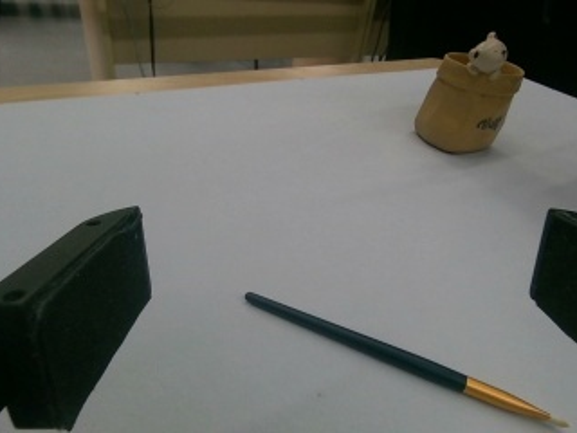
Give me the range from the camera to point (x=134, y=87). (in m) No need to be exact.
Answer: about 0.46 m
How much farther off is point (x=421, y=231) than point (x=565, y=349), in m? No need to be exact.
Answer: about 0.07 m
How much distance separates the camera from point (x=448, y=154), in m? No need to be exact.
Answer: about 0.37 m
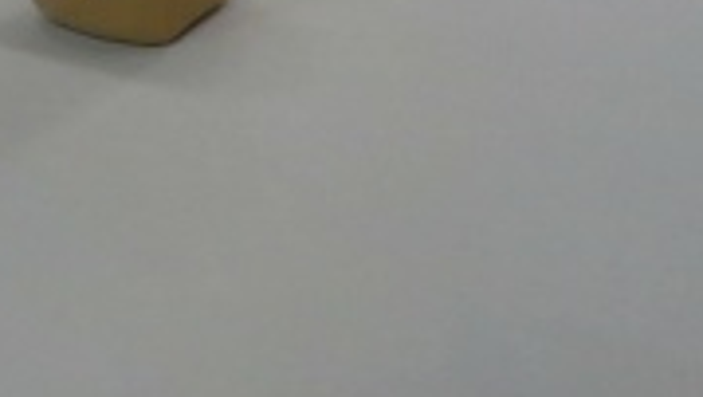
Give me the range from the camera to point (x=221, y=288). (in m) No need to be exact.
Answer: about 0.22 m
How much farther off is point (x=543, y=49) than point (x=563, y=237), in m? No need to be exact.
Answer: about 0.08 m
How much distance separates the camera from point (x=669, y=237), in m? No need to be exact.
Answer: about 0.23 m
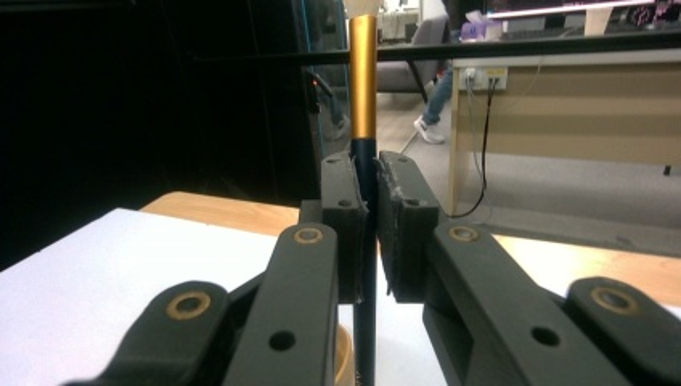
Give me the range from the camera to point (x=79, y=53). (in m) No need to be exact.
Answer: about 1.09 m
How much farther off is point (x=432, y=153) than point (x=39, y=219), in m? No need to be exact.
Answer: about 1.38 m
How much distance separates the camera from point (x=416, y=65), in m? No need to be exact.
Answer: about 3.21 m
